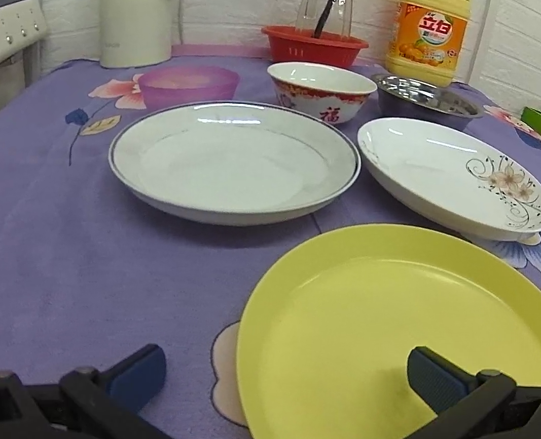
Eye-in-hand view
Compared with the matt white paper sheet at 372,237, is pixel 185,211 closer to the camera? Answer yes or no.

I can't answer that: there isn't a matt white paper sheet in the photo.

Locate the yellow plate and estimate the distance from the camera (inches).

406,326, 7.0 inches

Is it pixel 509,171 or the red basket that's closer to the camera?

pixel 509,171

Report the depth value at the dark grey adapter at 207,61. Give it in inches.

This photo doesn't show any dark grey adapter.

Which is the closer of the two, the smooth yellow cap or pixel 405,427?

This photo doesn't show any smooth yellow cap.

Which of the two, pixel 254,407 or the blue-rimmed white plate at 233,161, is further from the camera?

the blue-rimmed white plate at 233,161

